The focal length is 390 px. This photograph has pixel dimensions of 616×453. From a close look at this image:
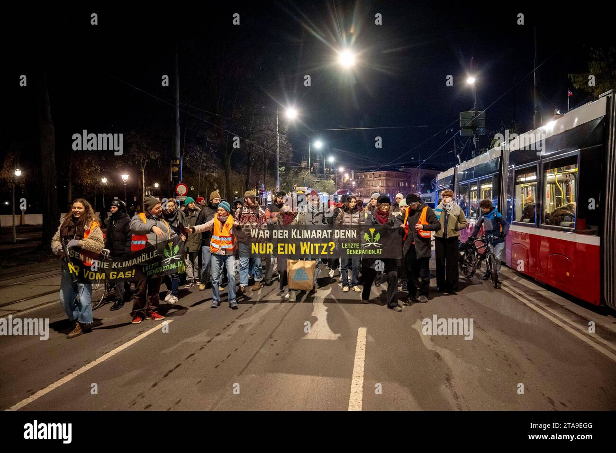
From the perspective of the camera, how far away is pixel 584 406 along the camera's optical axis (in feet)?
11.5

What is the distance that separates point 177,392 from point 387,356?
241 cm

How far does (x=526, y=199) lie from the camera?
9164 millimetres

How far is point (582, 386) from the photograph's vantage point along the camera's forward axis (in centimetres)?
389

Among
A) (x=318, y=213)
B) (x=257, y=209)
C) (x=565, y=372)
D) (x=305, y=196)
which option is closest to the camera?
(x=565, y=372)

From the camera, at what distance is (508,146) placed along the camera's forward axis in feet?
34.2

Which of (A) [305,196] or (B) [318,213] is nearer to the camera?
(B) [318,213]

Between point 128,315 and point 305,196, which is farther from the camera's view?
point 305,196

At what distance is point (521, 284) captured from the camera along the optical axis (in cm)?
901

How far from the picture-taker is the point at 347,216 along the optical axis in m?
8.03

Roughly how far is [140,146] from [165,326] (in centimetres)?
3263

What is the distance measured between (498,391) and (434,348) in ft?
4.02

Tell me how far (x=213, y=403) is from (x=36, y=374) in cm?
236

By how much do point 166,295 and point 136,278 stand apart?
1863 mm

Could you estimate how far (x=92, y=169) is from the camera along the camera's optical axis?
34344mm

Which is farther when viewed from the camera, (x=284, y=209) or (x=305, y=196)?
(x=305, y=196)

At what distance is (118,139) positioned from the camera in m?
34.7

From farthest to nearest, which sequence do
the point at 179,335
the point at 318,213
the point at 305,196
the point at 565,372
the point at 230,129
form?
the point at 230,129 > the point at 305,196 > the point at 318,213 > the point at 179,335 > the point at 565,372

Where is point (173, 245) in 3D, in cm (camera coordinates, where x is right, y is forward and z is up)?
(-236, 680, -33)

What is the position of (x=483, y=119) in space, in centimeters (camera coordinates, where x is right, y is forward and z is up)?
(774, 1714, 474)

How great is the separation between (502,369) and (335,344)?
78.2 inches

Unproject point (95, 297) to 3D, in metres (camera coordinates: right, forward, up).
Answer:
(-4.43, 8.09, -1.49)

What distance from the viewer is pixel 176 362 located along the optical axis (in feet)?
15.1
